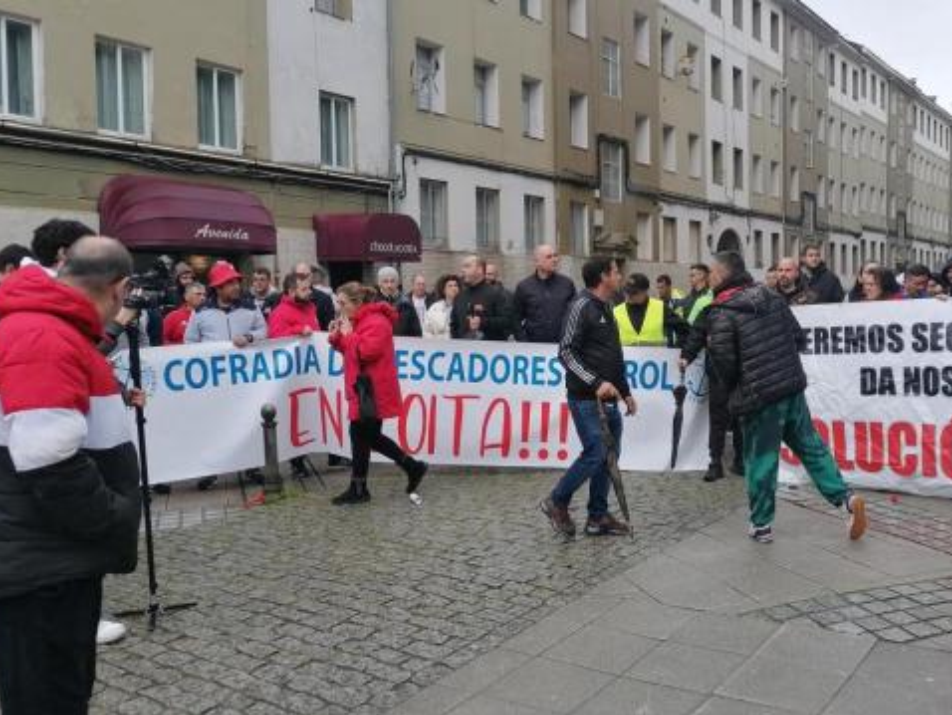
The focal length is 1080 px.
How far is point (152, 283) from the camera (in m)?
5.50
